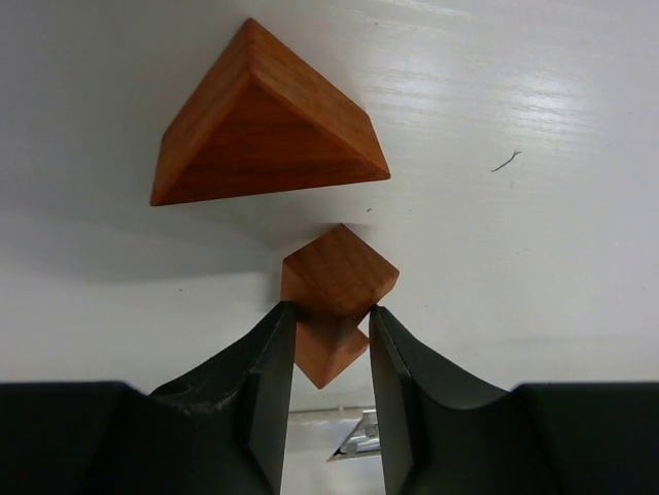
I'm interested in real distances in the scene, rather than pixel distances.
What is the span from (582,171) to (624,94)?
0.03 meters

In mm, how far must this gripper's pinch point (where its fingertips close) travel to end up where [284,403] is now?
44

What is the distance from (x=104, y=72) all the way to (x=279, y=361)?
83mm

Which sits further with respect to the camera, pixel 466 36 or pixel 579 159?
pixel 579 159

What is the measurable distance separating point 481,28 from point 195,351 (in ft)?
0.62

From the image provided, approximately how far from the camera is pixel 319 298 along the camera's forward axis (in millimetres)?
139

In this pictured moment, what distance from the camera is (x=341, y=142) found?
9.0cm

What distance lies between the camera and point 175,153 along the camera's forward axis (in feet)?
0.31

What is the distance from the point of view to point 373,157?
98 millimetres

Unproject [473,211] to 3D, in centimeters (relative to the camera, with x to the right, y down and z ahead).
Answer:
(5.3, -1.6, 15.9)

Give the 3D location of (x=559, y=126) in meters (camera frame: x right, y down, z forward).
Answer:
(0.073, -0.042, 0.132)

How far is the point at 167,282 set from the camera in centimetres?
16.3

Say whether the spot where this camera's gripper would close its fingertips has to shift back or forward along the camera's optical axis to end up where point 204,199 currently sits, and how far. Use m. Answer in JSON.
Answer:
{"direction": "back", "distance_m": 0.053}

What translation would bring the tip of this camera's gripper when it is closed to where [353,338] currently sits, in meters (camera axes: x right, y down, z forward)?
(0.009, 0.012, 0.008)

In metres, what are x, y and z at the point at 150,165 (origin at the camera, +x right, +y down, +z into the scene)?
(-0.055, -0.026, 0.120)

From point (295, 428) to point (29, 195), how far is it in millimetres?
254

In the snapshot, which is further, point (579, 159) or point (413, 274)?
point (413, 274)

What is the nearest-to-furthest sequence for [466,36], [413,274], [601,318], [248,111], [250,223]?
[248,111] < [466,36] < [250,223] < [413,274] < [601,318]

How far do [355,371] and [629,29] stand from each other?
0.716 ft

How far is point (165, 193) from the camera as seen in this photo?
0.09 meters

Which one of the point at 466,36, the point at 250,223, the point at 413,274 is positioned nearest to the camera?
the point at 466,36

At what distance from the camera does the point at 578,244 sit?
0.19 metres

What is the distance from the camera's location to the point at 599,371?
0.35 m

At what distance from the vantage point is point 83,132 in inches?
4.26

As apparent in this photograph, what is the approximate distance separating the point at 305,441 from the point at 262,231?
26.0 cm

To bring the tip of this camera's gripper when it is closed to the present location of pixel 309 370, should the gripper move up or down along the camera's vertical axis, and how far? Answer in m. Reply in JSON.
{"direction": "down", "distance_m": 0.028}
